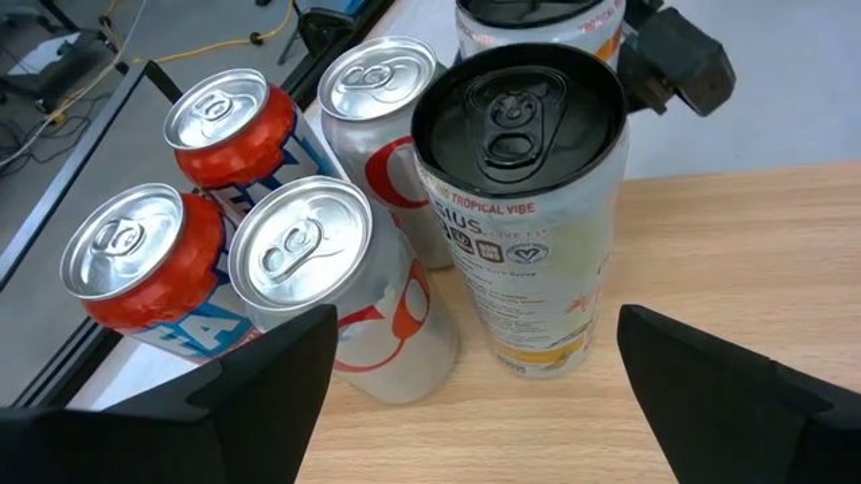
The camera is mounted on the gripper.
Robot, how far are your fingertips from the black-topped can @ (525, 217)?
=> around 0.029 m
